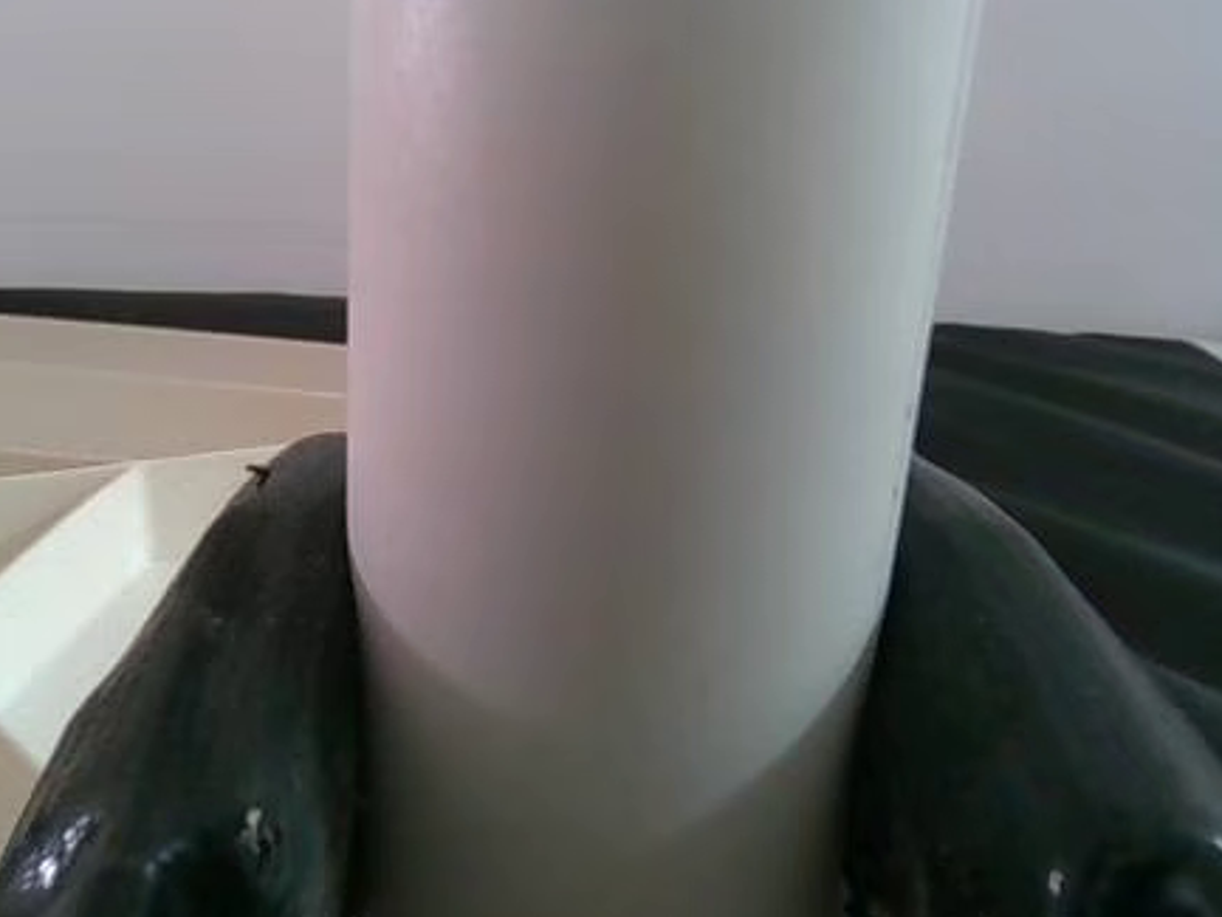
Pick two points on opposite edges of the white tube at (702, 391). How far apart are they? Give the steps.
Real size ≈ 3.3 cm
Edges: (351, 387), (915, 395)
Size in the image = √((915 − 351)² + (395 − 387)²) = 564 px
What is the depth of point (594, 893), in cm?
6.7
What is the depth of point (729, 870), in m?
0.067
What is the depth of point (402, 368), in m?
0.064
